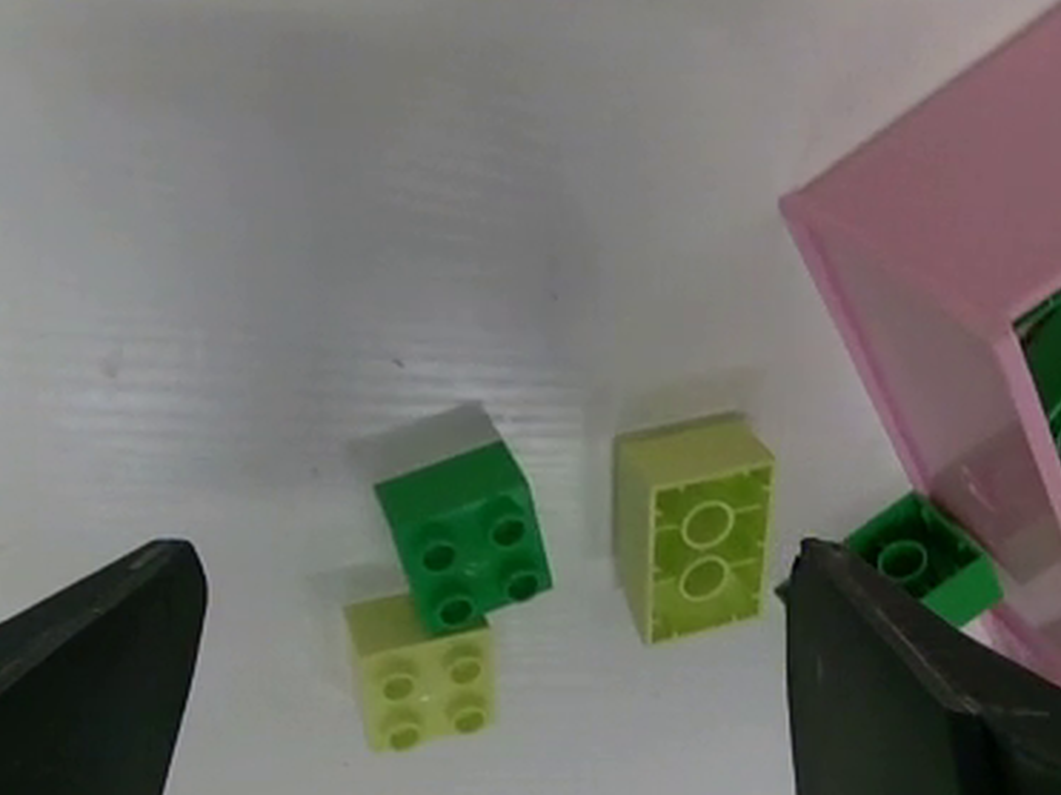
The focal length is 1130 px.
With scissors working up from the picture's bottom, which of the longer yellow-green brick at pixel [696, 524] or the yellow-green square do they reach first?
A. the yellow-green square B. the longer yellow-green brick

A.

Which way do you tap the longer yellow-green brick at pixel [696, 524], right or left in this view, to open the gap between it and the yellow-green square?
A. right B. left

A.

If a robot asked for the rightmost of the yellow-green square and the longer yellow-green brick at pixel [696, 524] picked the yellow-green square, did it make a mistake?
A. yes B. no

A.

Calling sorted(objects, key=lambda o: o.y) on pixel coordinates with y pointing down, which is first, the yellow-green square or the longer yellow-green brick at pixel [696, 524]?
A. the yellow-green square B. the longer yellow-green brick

B.

